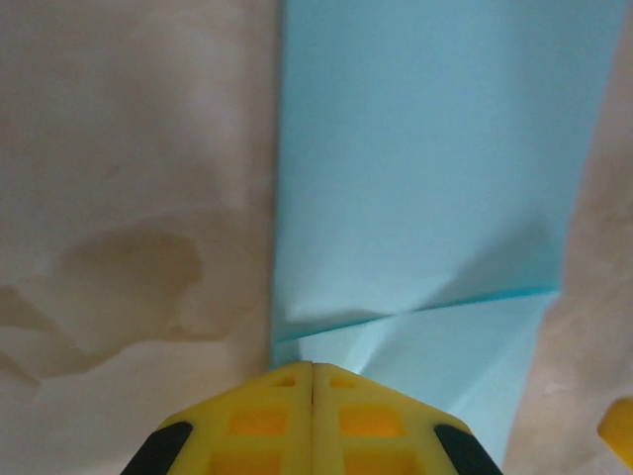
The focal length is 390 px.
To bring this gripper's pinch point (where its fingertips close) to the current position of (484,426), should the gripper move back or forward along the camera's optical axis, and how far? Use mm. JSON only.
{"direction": "forward", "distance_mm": 45}

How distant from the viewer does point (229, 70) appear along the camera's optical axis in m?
0.070

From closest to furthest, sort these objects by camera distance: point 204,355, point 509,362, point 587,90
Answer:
1. point 204,355
2. point 587,90
3. point 509,362

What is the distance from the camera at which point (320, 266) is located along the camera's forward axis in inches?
3.53

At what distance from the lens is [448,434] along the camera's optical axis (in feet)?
0.198

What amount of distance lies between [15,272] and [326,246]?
0.193 feet

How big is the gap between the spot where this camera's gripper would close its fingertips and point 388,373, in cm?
2.7

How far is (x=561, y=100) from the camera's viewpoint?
105 mm

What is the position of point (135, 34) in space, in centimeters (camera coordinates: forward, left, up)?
(6.2, 2.8, 3.3)

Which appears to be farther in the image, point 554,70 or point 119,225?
point 554,70

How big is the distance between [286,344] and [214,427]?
0.104 feet

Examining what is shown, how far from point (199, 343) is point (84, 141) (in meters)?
0.045

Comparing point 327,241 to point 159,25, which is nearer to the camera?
point 159,25

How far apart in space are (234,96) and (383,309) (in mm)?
63

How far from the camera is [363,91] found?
0.081 meters

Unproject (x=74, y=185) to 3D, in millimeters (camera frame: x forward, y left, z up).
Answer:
(65, 40, 9)

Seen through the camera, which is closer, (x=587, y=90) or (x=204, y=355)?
(x=204, y=355)

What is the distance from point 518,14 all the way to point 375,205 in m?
0.057

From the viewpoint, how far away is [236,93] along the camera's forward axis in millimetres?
71

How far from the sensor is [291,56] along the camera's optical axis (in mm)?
73

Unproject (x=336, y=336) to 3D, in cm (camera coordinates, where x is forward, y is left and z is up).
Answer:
(9.7, -0.7, -2.4)

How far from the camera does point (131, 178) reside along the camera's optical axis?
0.224 feet

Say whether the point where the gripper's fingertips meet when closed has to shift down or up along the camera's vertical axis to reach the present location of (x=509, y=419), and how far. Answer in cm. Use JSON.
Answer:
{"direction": "down", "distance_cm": 3.3}

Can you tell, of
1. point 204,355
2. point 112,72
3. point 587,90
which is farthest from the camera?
point 587,90

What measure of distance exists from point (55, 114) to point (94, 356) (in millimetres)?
45

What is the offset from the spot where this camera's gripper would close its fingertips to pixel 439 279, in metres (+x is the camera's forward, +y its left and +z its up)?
(0.013, -0.035, 0.024)

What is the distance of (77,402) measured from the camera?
0.076m
